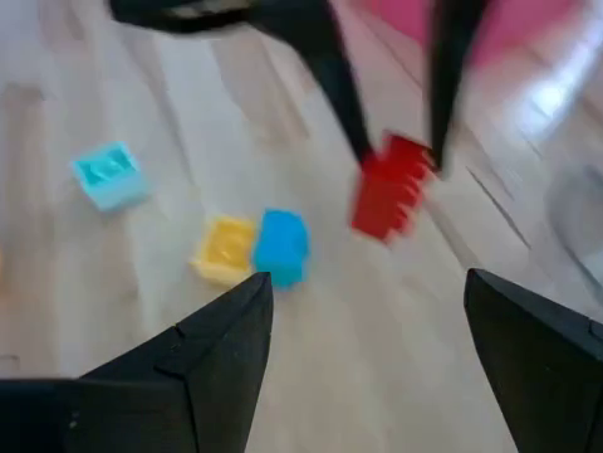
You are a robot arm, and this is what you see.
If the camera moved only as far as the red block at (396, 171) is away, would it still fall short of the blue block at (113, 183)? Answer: yes
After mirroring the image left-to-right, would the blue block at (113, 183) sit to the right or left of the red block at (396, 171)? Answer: right
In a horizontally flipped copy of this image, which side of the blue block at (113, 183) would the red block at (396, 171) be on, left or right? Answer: left
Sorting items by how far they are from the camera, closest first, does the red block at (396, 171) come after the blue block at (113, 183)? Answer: no
